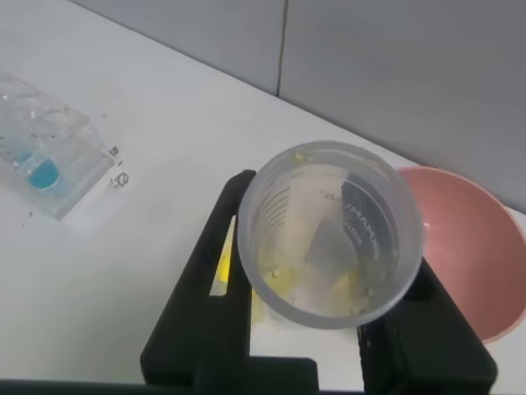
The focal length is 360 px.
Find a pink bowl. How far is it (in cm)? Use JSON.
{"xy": [477, 254], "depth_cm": 31.8}
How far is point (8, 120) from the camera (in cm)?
32.5
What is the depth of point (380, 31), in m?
0.309
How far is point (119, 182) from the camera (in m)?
0.374
